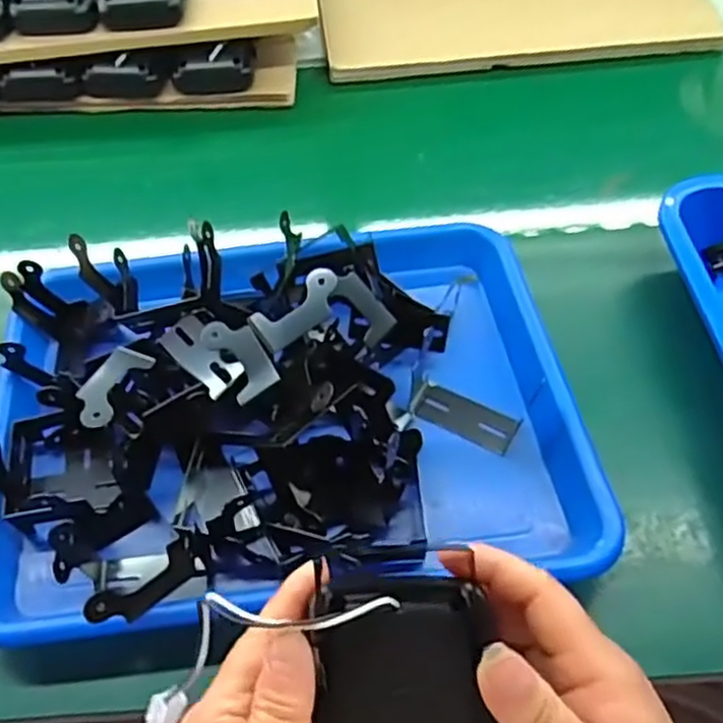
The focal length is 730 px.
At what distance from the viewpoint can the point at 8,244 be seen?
0.549 m

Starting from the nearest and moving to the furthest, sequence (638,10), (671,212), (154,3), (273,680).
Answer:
1. (273,680)
2. (671,212)
3. (154,3)
4. (638,10)

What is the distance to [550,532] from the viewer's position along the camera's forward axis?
397 mm

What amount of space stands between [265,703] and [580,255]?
397mm

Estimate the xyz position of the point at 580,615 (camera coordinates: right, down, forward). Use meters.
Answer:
(0.080, 0.095, 0.284)

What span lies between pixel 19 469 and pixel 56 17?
407 millimetres

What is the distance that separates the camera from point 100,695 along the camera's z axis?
387mm

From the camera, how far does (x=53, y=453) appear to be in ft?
1.366

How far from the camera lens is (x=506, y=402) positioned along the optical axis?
444 mm

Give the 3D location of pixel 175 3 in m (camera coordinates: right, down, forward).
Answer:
(-0.154, -0.294, 0.581)

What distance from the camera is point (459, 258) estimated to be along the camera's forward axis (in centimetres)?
50.9

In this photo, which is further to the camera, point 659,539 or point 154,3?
point 154,3

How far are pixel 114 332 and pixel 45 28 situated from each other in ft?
1.006

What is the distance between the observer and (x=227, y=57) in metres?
0.613

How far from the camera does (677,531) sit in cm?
40.7

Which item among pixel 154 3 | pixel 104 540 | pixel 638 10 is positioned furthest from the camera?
pixel 638 10

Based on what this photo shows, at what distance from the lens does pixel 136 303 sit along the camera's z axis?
0.449m

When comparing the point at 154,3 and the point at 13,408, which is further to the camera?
the point at 154,3

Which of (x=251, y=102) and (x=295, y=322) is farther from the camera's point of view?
(x=251, y=102)

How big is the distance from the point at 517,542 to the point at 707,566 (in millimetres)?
99

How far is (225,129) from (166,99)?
2.48 inches

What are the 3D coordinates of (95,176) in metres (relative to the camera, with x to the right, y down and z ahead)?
(-0.224, -0.156, 0.589)

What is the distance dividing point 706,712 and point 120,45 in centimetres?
69.3
